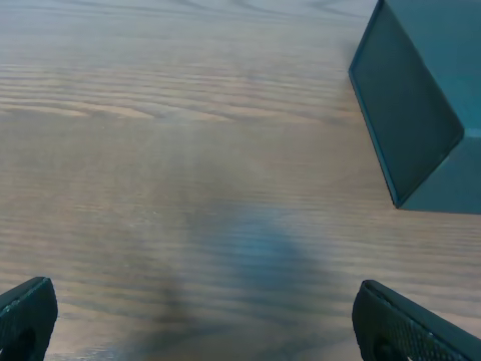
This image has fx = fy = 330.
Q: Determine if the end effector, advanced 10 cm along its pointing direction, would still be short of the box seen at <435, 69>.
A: yep
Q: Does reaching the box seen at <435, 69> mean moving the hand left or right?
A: right
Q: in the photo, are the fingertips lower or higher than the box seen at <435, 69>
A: lower
